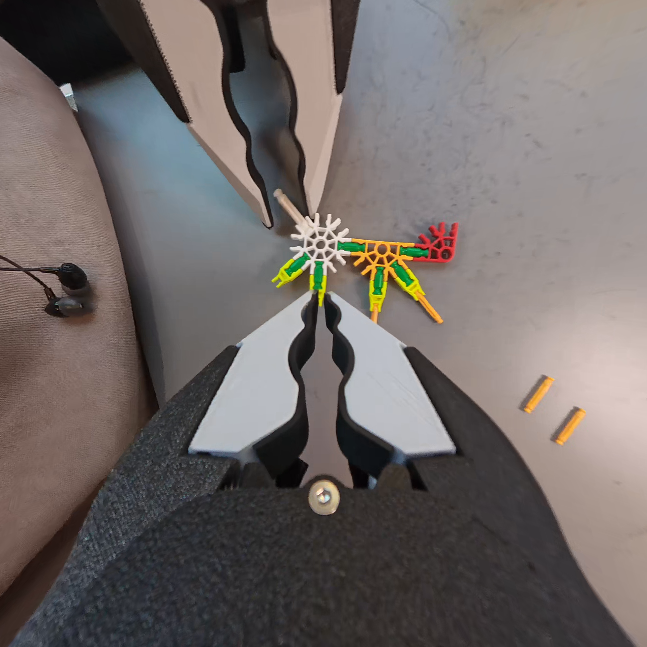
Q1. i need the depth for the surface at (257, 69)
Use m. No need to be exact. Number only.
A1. 0.18

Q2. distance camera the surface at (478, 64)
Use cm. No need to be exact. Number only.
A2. 16

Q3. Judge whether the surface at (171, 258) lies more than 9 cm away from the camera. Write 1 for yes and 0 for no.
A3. 1

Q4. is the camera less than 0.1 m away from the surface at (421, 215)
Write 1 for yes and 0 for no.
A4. 0

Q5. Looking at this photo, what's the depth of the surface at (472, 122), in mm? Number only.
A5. 164

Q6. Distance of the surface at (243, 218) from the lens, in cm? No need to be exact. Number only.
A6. 18

